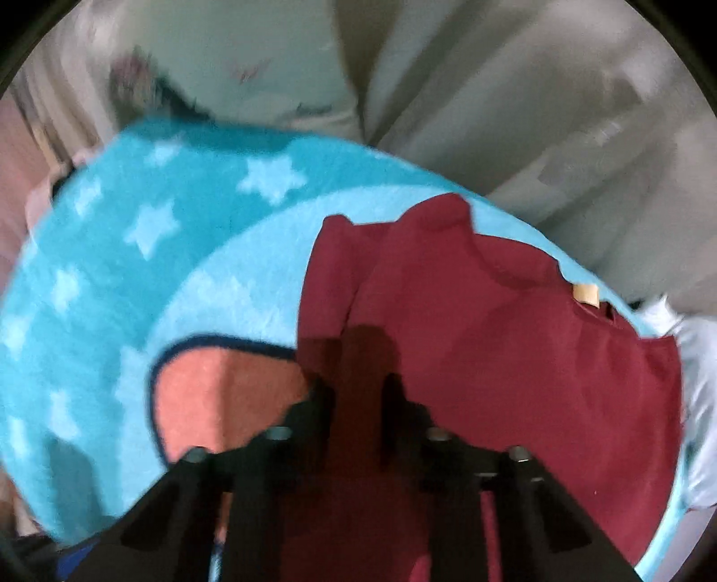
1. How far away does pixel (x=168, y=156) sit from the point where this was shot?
195 millimeters or so.
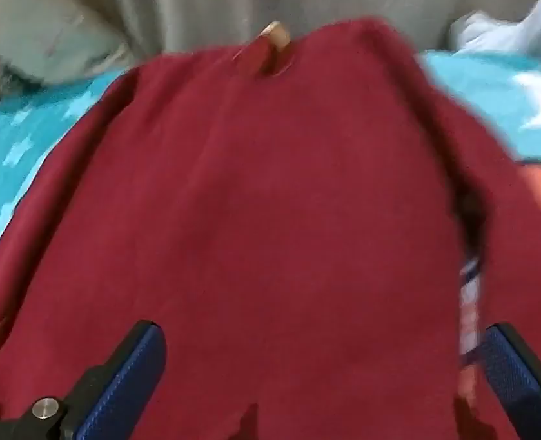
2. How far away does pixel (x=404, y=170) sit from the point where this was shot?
220 millimeters or so.
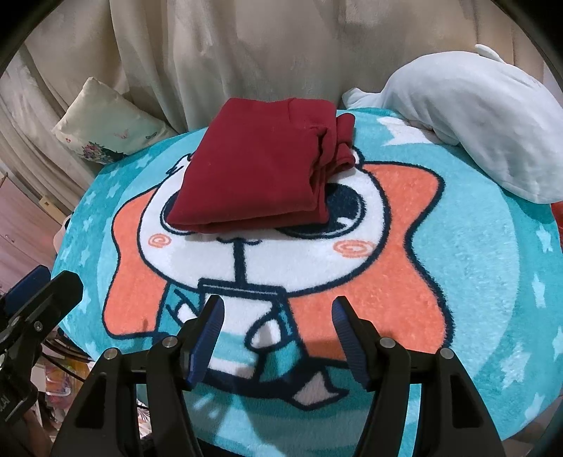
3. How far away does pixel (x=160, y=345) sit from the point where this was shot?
69 millimeters or so.
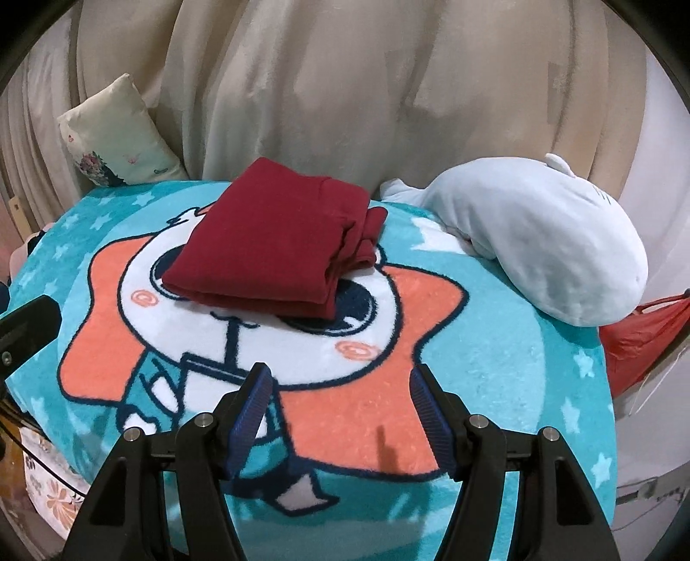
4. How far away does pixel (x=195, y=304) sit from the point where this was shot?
265 millimeters or so.
